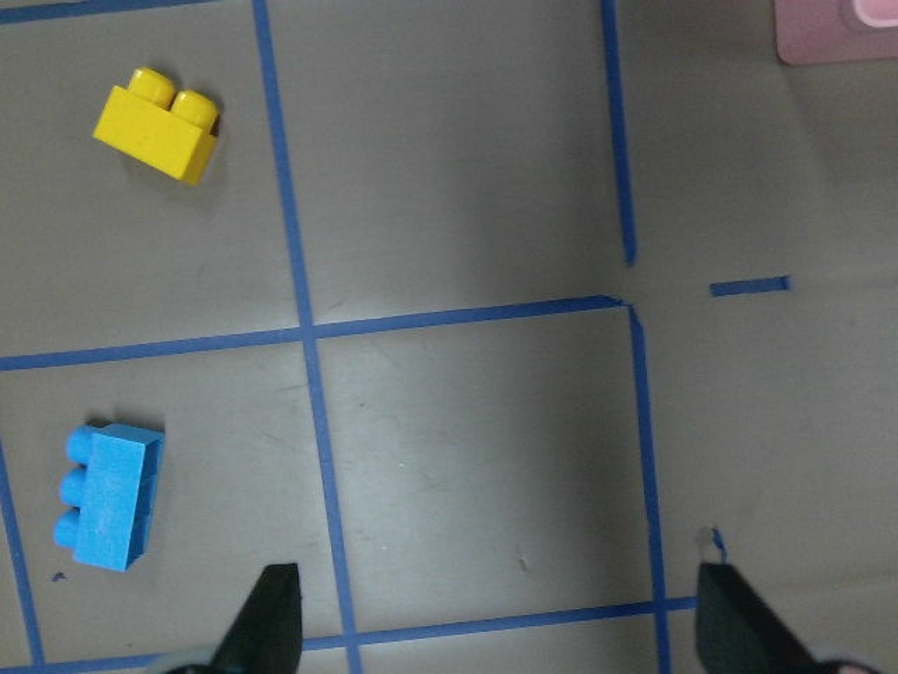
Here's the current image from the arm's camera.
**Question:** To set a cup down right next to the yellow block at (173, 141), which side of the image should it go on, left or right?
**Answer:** left

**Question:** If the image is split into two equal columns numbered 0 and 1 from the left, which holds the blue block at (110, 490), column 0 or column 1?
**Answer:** column 0

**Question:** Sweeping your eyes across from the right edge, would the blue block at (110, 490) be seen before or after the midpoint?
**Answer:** after

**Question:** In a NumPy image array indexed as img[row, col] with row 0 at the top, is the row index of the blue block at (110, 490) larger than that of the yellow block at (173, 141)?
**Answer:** yes

